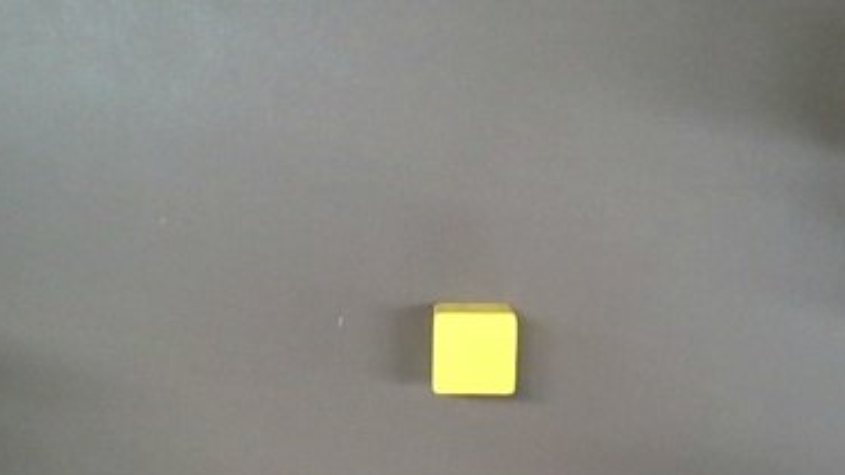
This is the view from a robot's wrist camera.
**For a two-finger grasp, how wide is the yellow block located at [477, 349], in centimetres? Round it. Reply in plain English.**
The yellow block located at [477, 349] has a width of 5 cm.

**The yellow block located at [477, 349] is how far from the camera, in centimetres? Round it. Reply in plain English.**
The distance between the lens and the yellow block located at [477, 349] is 52 cm.

